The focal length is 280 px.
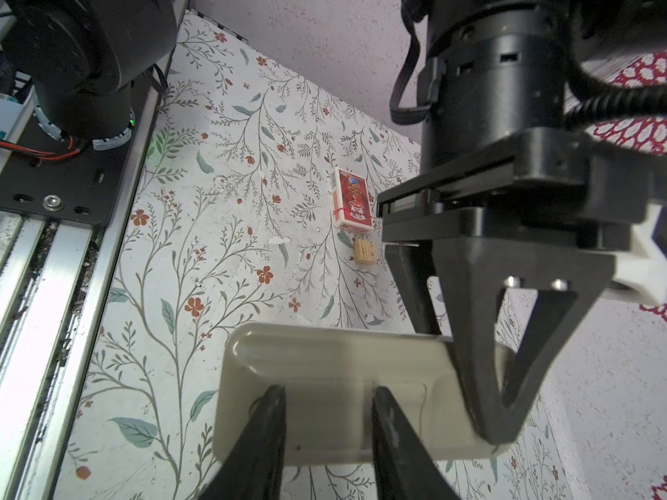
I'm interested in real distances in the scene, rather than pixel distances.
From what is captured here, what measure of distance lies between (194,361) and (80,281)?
0.351ft

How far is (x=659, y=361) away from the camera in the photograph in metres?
0.48

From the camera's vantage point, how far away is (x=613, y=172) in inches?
3.39

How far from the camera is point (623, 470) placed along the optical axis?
1.629 ft

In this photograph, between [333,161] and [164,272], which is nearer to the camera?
[164,272]

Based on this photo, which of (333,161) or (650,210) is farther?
(333,161)

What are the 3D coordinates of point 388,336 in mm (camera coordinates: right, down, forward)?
(22, 32, 113)

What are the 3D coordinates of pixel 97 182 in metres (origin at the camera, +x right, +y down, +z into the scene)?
(-0.207, -0.056, 0.240)

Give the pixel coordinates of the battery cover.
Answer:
(330, 408)

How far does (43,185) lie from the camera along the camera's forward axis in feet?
0.71

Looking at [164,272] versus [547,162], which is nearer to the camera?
[547,162]

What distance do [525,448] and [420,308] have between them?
1.659ft

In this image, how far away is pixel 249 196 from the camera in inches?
13.15

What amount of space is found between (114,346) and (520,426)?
266mm

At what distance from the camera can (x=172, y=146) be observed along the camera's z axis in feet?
0.98

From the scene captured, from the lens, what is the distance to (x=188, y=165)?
0.30m

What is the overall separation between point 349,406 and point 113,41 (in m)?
0.23

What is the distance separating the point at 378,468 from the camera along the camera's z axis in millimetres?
87
